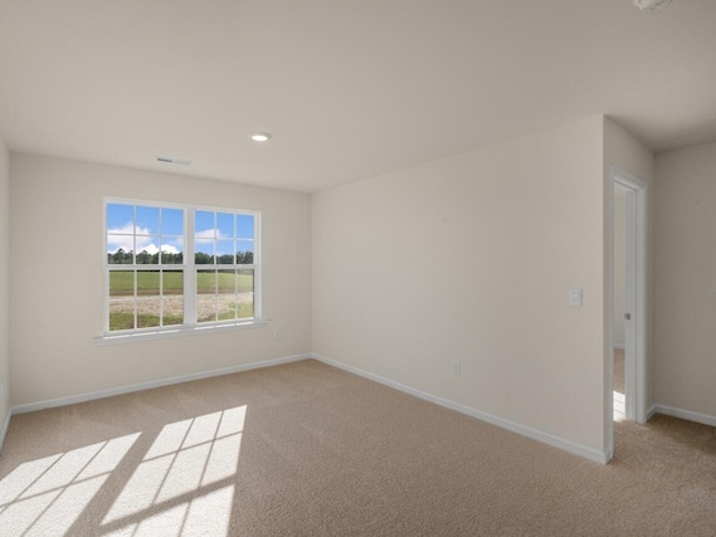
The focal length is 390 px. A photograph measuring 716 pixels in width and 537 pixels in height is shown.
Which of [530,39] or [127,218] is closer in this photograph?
[530,39]

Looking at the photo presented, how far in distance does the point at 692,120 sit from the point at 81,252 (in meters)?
5.39

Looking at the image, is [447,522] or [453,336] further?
[453,336]

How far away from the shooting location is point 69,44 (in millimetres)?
1825

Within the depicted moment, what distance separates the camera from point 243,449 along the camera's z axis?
2913 millimetres

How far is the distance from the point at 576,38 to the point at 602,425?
98.0 inches

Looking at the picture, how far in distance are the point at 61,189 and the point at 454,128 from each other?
12.3 ft

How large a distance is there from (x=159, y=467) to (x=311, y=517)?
3.98 ft

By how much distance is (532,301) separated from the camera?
3.24 m

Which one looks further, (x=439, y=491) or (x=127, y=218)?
(x=127, y=218)

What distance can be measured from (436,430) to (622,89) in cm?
276

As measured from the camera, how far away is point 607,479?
261cm

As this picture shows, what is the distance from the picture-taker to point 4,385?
3.13 m

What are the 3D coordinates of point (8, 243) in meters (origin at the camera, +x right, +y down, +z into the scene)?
(-3.11, -0.22, 3.33)

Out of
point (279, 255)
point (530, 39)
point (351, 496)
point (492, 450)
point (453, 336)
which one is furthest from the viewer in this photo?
point (279, 255)

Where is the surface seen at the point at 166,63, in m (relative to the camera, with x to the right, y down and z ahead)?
(-1.02, -1.09, 2.02)

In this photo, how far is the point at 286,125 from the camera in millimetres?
2945

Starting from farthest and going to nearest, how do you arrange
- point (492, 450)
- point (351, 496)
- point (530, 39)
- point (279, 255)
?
point (279, 255) → point (492, 450) → point (351, 496) → point (530, 39)

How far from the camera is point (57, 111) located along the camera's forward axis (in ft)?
8.55

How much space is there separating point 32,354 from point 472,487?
4004 mm

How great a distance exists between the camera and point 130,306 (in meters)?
4.21

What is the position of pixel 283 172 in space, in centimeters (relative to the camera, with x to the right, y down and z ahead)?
(-86, -110, 443)

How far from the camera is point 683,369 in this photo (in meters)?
3.65
